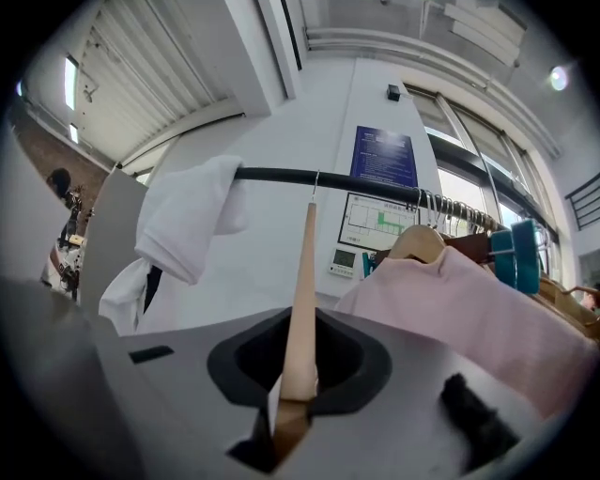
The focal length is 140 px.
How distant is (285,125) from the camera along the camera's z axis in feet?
2.491

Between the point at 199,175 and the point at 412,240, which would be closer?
the point at 412,240

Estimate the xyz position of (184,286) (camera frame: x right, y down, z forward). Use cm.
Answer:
(-59.1, 24.2, 59.0)

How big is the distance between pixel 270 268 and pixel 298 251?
12.3 cm

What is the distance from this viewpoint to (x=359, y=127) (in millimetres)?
616

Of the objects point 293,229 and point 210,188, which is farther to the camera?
point 293,229

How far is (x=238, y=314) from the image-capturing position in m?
0.506

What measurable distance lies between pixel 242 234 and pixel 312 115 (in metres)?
0.876

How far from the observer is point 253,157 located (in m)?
0.721

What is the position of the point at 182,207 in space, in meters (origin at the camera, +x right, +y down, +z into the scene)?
(-0.180, -0.050, 0.178)

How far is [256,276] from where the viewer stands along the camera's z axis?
0.532m

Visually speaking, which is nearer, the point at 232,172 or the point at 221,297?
the point at 232,172

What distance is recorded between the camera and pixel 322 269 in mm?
463

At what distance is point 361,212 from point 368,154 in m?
0.310

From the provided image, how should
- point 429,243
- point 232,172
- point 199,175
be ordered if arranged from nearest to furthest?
point 429,243, point 199,175, point 232,172

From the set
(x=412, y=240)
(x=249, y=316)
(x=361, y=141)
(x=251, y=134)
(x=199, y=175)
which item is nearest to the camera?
(x=412, y=240)

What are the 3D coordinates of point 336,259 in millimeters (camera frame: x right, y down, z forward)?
(119, 64, 450)

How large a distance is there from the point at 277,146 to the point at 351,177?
69.7 centimetres

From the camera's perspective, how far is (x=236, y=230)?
306 mm

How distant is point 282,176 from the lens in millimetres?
234

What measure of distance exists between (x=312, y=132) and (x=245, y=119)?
0.647 meters

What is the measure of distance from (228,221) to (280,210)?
0.323 metres

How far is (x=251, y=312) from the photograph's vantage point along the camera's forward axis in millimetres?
499
